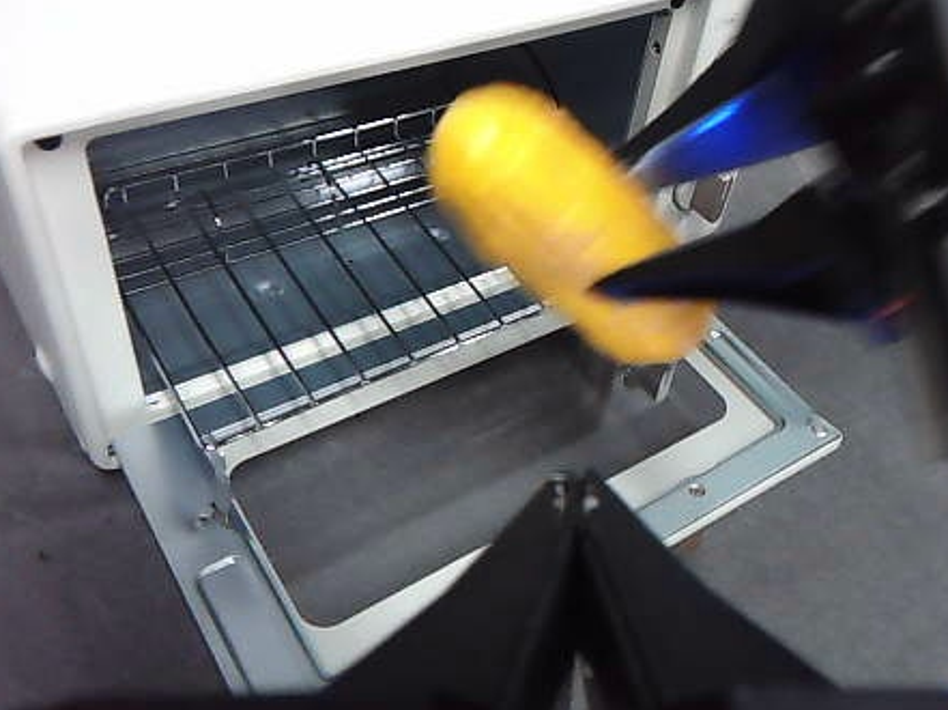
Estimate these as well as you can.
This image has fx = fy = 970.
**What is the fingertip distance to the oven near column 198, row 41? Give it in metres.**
0.28 m

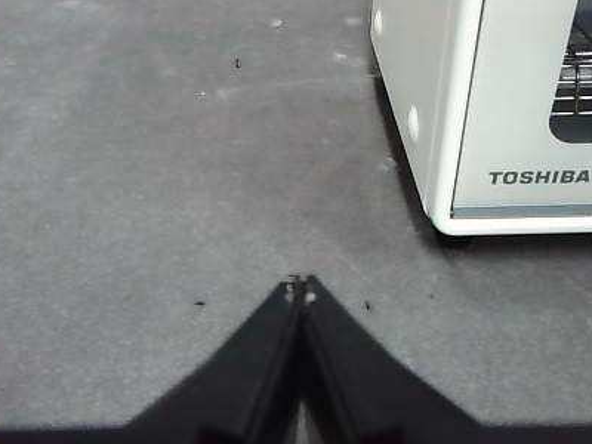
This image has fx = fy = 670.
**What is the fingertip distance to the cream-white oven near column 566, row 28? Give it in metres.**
0.16 m

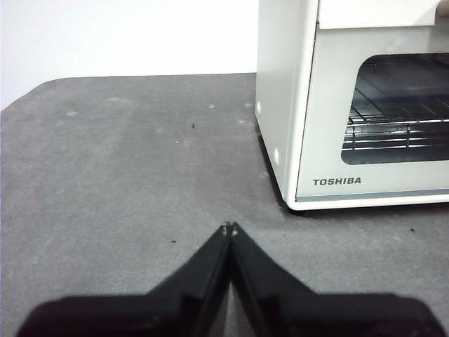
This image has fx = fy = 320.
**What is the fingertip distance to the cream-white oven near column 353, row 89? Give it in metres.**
0.16 m

